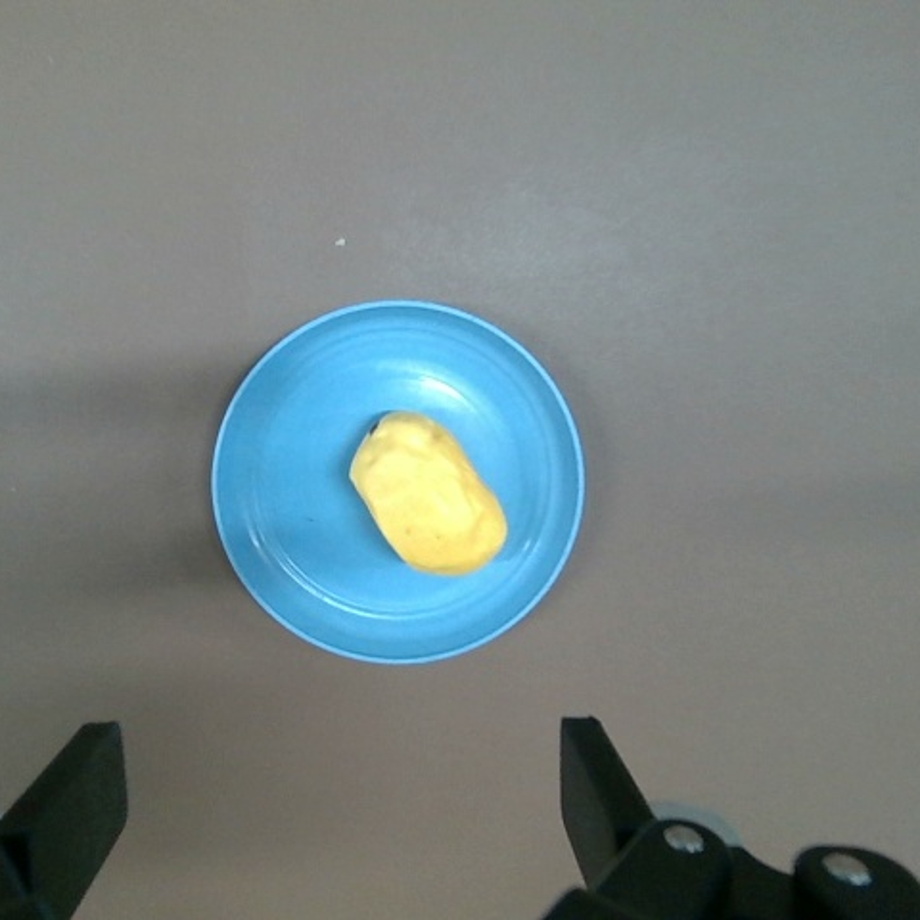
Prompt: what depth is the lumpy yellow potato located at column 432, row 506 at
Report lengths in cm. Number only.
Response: 35.8

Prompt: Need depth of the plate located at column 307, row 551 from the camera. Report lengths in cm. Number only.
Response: 41.5

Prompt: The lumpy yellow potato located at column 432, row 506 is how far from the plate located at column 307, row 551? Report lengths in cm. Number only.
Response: 9.2

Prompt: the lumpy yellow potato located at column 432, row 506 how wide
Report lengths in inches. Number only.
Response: 2.2

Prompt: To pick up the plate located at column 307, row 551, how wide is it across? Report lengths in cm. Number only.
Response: 19.5

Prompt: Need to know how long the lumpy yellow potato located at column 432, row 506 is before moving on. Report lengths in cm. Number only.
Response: 8.7

